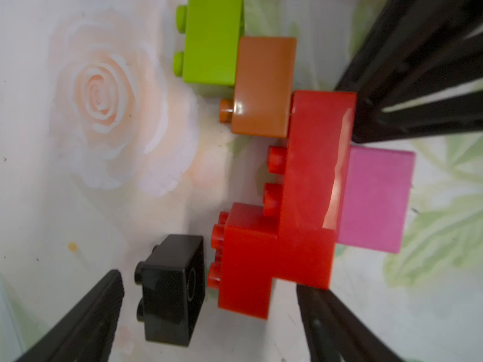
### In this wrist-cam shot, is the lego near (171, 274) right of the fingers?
No

